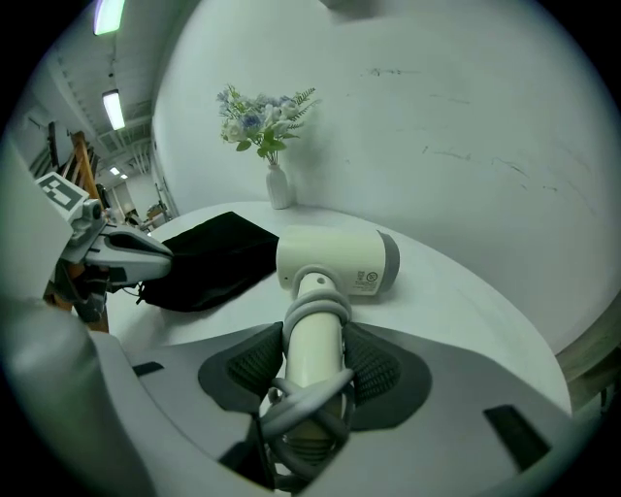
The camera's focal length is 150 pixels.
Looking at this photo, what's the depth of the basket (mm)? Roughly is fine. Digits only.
not visible
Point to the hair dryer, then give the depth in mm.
<335, 260>, 123 mm
